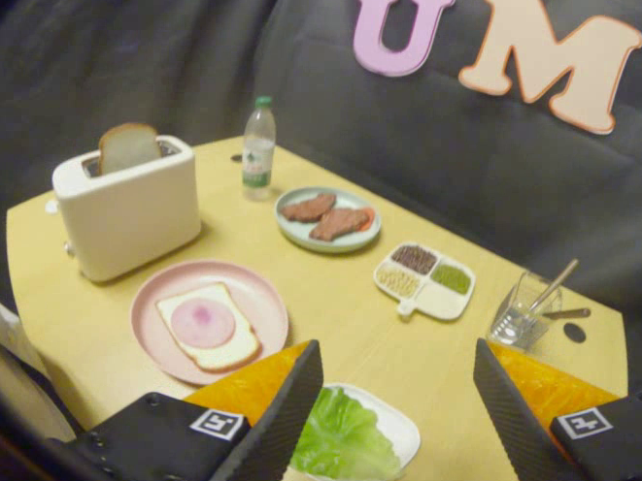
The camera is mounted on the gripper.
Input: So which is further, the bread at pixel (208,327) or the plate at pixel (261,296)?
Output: the plate
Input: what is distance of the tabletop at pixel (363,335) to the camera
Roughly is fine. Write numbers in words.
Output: four hundred thirty millimetres
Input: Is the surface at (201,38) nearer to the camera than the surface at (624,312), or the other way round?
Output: the surface at (624,312)
